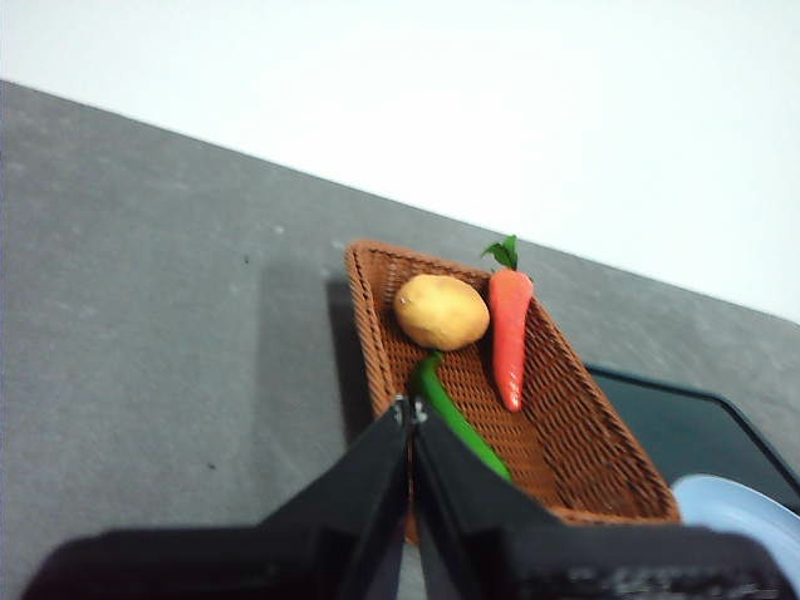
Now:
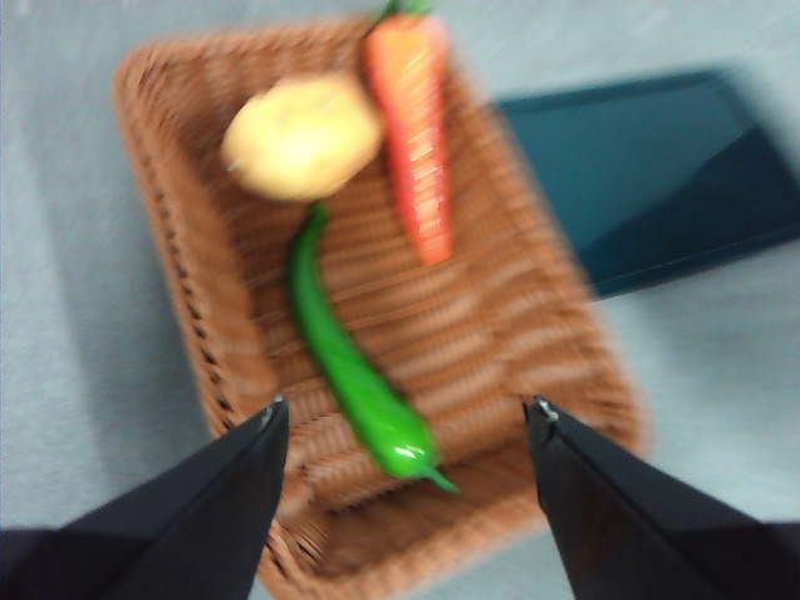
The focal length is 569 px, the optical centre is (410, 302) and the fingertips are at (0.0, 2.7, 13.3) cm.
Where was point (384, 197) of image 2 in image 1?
[481, 370]
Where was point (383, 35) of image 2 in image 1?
[502, 275]
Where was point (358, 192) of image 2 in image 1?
[463, 362]
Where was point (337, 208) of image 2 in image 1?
[449, 364]
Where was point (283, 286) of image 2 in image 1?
[409, 385]
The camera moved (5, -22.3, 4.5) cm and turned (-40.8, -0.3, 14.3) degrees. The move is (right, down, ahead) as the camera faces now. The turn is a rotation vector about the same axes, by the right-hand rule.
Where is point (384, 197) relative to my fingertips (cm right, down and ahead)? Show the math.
Match in image 1: (481, 370)
Lens distortion: small
With the camera's turn undone = (481, 370) rotated by (40.8, 0.3, -14.3) degrees = (457, -104)
Disparity in y = -104 - 197 = -301 px
Pixels from centre = -104 - 302 = -406 px
Depth = (focal length * move down - pixels from centre * move ahead) / disparity = (569 * (-22.3) - (-406) * 4.5) / (-301) = (-12688.7 - (-1827)) / (-301) = -10861.7 / (-301) = 36.1 cm
Right of the camera = (x - centre x) * depth / focal length = (384 - 410) * 36.1 / 569 = -1.6 cm
Down from the camera = (y - centre y) * depth / focal length = (197 - 302) * 36.1 / 569 = -6.7 cm
Offset = (right, down, depth) - fingertips = (-1.6, -6.7, 36.1) - (0.0, 2.7, 13.3) = (-1.6, -9.4, 22.8) cm
Would the fingertips close on that exact spot? no
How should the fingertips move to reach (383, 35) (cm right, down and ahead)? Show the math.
Match in image 1: (502, 275)
Lens distortion: small
With the camera's turn undone = (502, 275) rotated by (40.8, 0.3, -14.3) degrees = (463, -271)
Disparity in y = -271 - 35 = -306 px
Pixels from centre = -271 - 302 = -573 px
Depth = (focal length * move down - pixels from centre * move ahead) / disparity = (569 * (-22.3) - (-573) * 4.5) / (-306) = (-12688.7 - (-2578.5)) / (-306) = -10110.2 / (-306) = 33.0 cm
Right of the camera = (x - centre x) * depth / focal length = (383 - 410) * 33.0 / 569 = -1.6 cm
Down from the camera = (y - centre y) * depth / focal length = (35 - 302) * 33.0 / 569 = -15.5 cm
Offset = (right, down, depth) - fingertips = (-1.6, -15.5, 33.0) - (0.0, 2.7, 13.3) = (-1.6, -18.2, 19.7) cm
Would the fingertips close on that exact spot? no
